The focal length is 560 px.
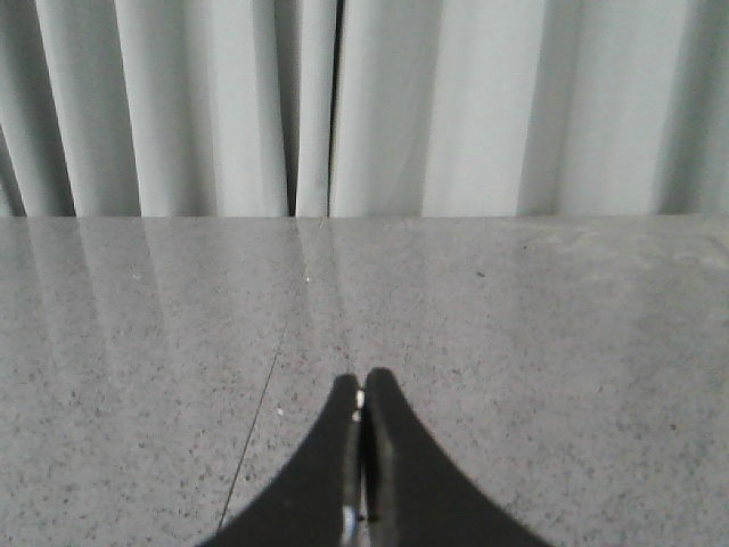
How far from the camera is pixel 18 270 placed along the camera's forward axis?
54.9 centimetres

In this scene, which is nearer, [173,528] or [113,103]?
[173,528]

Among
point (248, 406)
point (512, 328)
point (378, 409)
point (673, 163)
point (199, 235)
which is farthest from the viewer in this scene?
point (673, 163)

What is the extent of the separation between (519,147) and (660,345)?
33.3 centimetres

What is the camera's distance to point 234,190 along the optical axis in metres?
0.710

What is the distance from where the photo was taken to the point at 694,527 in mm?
252

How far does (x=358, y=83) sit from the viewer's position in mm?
642

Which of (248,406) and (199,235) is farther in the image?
(199,235)

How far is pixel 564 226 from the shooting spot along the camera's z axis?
0.660 meters

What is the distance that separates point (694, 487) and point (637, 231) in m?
0.415

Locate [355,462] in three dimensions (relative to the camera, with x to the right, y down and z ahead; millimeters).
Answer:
(-1, 29, 80)

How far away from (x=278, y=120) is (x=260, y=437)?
1.474ft

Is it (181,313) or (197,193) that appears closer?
(181,313)

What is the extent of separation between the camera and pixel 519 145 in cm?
66.9

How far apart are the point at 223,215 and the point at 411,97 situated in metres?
0.281

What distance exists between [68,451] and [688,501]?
31.4cm

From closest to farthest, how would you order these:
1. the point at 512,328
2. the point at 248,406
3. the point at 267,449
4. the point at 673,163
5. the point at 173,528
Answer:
the point at 173,528, the point at 267,449, the point at 248,406, the point at 512,328, the point at 673,163

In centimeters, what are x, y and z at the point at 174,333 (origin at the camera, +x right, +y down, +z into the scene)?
(-14.1, 5.5, 42.8)

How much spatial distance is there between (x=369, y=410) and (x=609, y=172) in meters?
0.686

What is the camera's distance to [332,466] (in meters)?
0.078

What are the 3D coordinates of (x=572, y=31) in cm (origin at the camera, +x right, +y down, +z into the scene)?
(23.8, -25.8, 63.7)

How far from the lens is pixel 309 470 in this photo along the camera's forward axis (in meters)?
0.077

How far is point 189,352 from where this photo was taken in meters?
0.400
